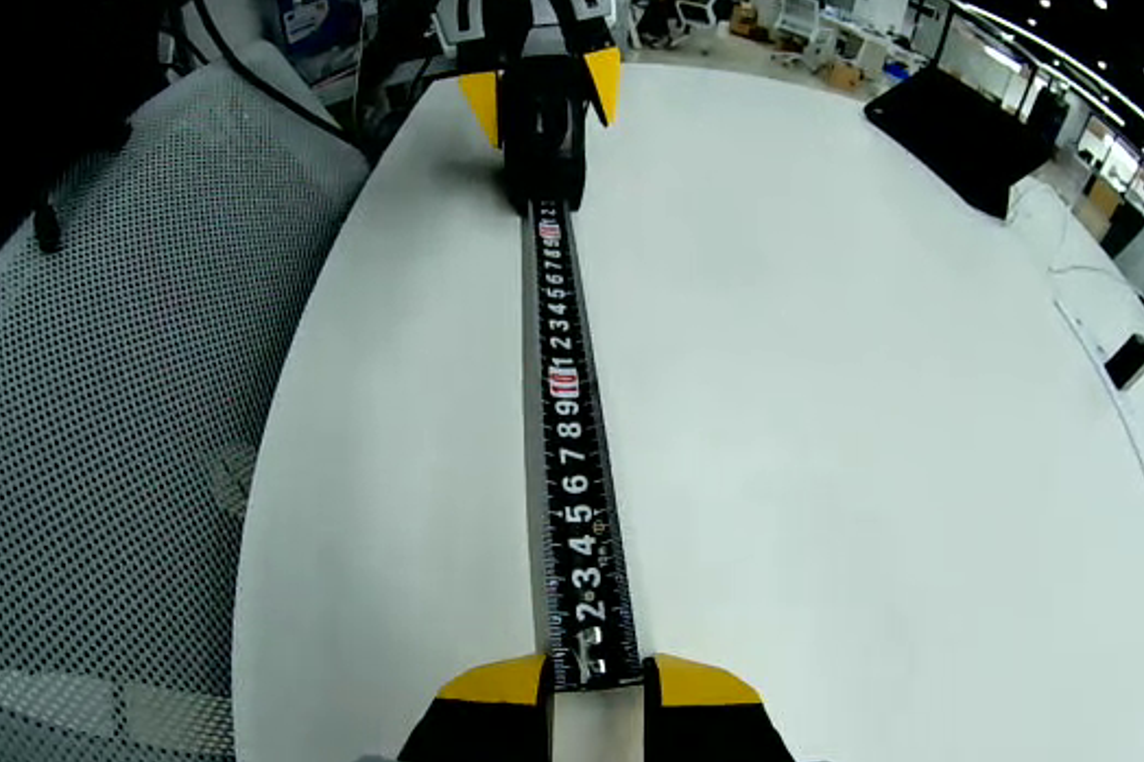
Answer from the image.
Prompt: width of the tape measure located at column 590, row 636? No need to be exact.
Response: 1in

Prompt: what depth is the tape measure located at column 590, row 636 at
No need to be exact.
Response: 5in

